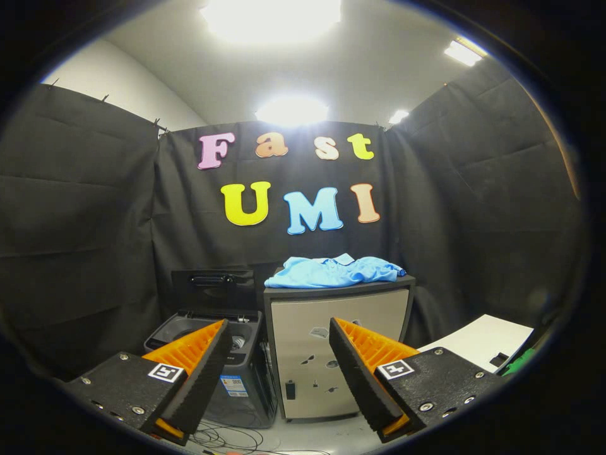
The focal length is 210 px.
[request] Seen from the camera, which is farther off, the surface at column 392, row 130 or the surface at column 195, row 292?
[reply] The surface at column 392, row 130.
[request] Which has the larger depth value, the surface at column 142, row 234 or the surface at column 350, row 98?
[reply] The surface at column 350, row 98.
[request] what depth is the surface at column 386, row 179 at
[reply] ~4.7 ft.
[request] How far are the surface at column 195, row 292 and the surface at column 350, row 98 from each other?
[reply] ~10.2 ft.
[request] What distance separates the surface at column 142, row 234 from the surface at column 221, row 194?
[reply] ~1.9 ft.
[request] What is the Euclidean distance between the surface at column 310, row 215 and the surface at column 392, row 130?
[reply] ~3.6 ft.
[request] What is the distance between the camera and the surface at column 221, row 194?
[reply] ~4.2 ft.
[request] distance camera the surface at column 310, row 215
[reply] ~4.4 ft.
